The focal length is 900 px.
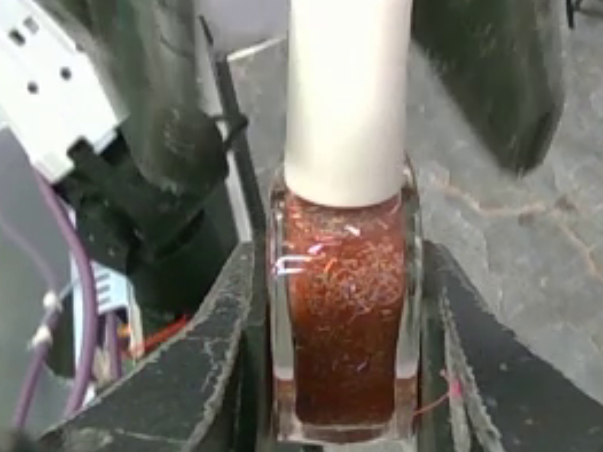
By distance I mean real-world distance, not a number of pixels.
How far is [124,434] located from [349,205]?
0.144 feet

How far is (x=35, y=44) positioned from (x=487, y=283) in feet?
0.94

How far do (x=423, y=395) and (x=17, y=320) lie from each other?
0.54 m

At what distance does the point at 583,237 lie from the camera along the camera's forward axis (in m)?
0.53

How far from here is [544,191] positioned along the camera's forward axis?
1.849 feet

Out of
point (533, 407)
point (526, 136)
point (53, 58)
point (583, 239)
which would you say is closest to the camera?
point (533, 407)

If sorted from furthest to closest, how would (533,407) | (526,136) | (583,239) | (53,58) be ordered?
(583,239) → (53,58) → (526,136) → (533,407)

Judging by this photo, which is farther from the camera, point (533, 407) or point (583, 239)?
point (583, 239)

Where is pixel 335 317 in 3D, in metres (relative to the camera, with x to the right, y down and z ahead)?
(0.005, 0.012, 0.116)

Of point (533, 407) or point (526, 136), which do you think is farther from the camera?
point (526, 136)

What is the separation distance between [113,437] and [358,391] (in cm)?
4.8

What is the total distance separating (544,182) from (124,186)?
0.868ft

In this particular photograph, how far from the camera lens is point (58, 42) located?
46.4cm

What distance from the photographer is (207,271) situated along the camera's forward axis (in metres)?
0.56

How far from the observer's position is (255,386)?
0.360ft

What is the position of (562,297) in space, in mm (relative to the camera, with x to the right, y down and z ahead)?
(150, 40, 509)

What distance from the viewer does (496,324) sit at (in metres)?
0.12

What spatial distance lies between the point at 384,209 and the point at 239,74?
25.15 inches

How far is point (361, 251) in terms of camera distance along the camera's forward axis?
11.5 cm

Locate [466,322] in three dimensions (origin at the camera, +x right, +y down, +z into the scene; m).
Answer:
(0.022, 0.012, 0.117)

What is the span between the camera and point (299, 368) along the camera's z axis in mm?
121

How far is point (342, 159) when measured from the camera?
0.11 metres

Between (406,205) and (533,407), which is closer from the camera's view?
(533,407)
